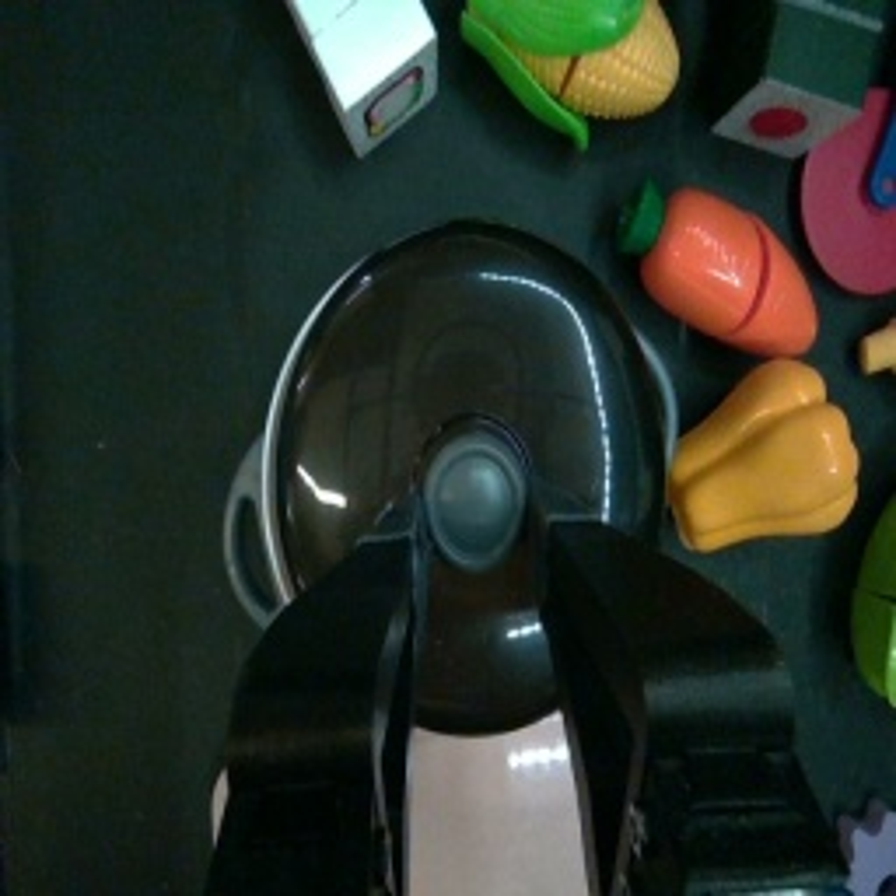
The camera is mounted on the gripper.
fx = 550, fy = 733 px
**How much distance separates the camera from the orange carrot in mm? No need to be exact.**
205 mm

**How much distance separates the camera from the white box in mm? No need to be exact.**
197 mm

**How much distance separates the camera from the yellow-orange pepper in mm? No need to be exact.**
193 mm

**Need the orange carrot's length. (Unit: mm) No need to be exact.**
79 mm

